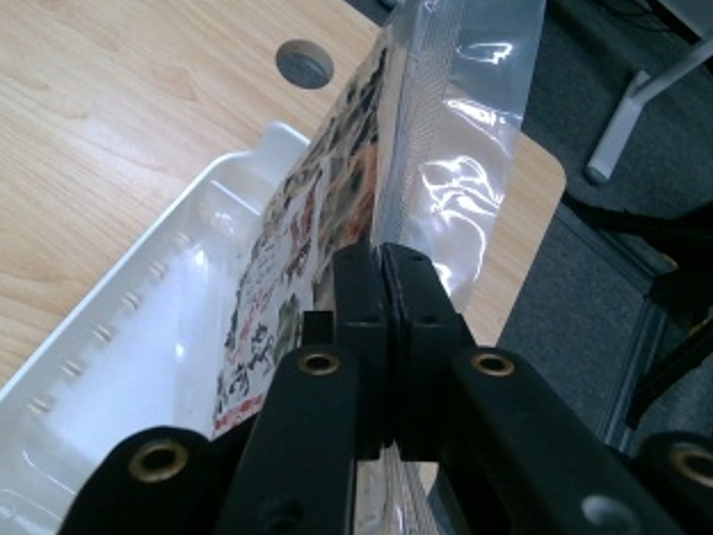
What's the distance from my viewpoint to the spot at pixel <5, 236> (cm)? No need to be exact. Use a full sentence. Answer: The spot at pixel <5, 236> sits 30 cm from the camera.
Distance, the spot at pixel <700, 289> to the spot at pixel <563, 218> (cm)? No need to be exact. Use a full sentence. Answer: The straight-line distance between the spot at pixel <700, 289> and the spot at pixel <563, 218> is 33 cm.
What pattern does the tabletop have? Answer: The tabletop has a light wood-grain pattern.
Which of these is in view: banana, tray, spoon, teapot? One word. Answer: Tray
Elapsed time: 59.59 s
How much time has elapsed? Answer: 59.59 s
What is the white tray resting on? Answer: The white tray is resting on a wooden-looking table.
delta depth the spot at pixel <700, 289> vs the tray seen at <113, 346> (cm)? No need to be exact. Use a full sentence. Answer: Subtracting the depth of the tray seen at <113, 346> from that of the spot at pixel <700, 289> gives 85 cm.
